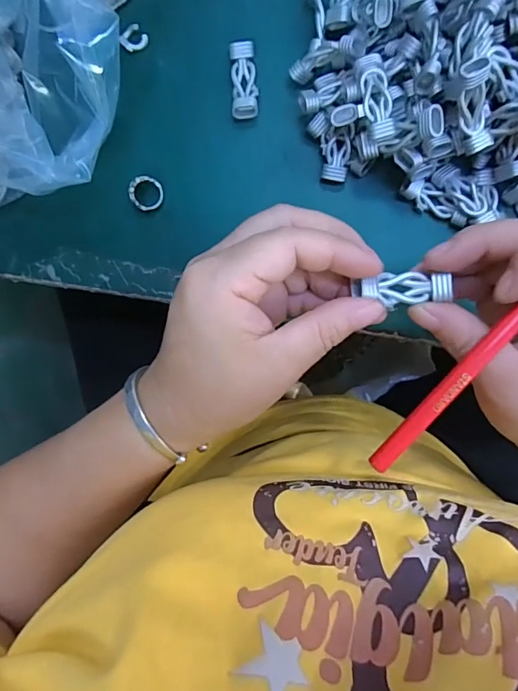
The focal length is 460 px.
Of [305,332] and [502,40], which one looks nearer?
[305,332]

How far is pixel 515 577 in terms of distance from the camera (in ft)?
0.57

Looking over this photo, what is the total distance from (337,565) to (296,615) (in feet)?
0.09

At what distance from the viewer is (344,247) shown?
0.19 m

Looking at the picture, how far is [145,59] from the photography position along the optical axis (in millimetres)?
288

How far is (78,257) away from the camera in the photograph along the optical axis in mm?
299

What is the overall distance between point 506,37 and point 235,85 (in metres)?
0.15

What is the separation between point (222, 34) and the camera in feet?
0.94

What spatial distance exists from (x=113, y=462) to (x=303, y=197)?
0.19 m

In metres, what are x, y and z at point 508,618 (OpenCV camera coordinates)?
(0.085, 0.093, 0.156)

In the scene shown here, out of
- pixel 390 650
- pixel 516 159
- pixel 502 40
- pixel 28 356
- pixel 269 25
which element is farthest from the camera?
pixel 28 356

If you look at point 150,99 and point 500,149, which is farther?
point 150,99

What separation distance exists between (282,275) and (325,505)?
101 mm

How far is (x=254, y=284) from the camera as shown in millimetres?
178

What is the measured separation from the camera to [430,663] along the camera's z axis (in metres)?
0.15

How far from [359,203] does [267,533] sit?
8.09 inches

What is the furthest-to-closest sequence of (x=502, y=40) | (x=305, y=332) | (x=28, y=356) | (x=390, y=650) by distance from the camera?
(x=28, y=356), (x=502, y=40), (x=305, y=332), (x=390, y=650)

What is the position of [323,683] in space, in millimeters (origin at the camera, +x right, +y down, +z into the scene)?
(20, 105, 142)

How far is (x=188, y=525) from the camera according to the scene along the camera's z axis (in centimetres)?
17.9

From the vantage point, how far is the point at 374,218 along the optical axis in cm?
29.0

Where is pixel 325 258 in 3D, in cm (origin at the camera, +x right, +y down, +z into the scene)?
(2.7, -3.5, 18.7)

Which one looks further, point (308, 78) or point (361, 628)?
point (308, 78)

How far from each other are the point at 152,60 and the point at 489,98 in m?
0.20
